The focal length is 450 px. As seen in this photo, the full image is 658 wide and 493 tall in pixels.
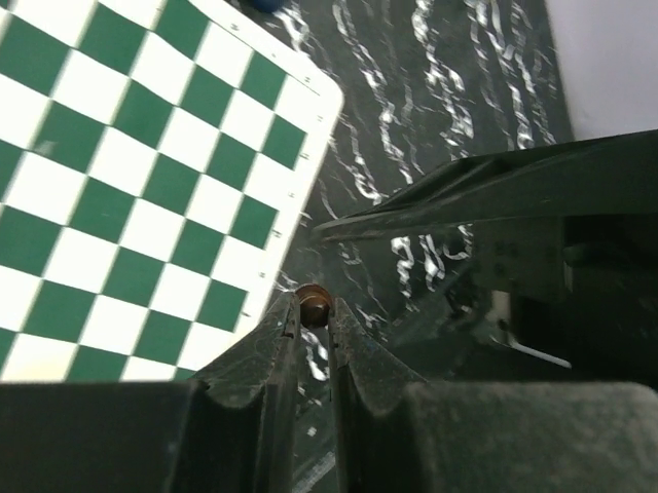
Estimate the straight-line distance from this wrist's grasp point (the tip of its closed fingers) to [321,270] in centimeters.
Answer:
27.0

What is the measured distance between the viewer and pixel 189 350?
0.35 meters

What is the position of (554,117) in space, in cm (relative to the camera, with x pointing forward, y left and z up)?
(63.2, -31.9, 18.2)

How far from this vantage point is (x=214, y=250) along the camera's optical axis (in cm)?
35.5

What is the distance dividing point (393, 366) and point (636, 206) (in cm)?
9.2

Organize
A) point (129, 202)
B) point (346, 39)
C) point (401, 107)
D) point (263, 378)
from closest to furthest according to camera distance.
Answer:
point (263, 378) < point (129, 202) < point (346, 39) < point (401, 107)

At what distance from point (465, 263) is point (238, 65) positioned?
0.35m

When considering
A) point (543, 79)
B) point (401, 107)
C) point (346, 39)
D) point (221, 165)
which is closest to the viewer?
point (221, 165)

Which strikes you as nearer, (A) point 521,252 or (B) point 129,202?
(A) point 521,252

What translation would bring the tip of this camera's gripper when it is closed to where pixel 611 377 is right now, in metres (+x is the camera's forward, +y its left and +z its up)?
(0.008, -0.105, -0.027)

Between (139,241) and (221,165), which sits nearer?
(139,241)

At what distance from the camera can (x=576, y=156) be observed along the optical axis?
0.441ft

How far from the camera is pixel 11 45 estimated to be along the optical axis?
267 millimetres

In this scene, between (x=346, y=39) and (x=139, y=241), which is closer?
(x=139, y=241)

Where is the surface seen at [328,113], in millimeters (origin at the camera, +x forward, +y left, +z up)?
(407, 1, 122)

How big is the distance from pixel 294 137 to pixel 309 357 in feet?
0.67

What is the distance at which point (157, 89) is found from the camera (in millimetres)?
318

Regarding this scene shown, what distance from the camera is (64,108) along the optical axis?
0.29 meters

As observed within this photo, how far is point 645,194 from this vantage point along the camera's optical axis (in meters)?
0.12

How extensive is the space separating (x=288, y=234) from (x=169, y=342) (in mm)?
133

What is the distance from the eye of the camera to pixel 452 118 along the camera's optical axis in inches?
20.01

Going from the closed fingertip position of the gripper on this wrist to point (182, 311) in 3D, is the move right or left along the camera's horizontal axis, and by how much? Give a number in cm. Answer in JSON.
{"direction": "left", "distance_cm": 10.9}

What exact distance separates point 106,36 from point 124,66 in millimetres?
21

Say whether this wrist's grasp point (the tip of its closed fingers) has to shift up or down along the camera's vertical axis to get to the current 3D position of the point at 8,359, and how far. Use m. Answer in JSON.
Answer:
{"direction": "down", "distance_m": 0.054}

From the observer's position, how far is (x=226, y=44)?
0.34 meters

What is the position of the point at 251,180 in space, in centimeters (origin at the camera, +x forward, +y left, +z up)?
(36.8, 6.5, 5.5)

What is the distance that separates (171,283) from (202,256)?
0.03 m
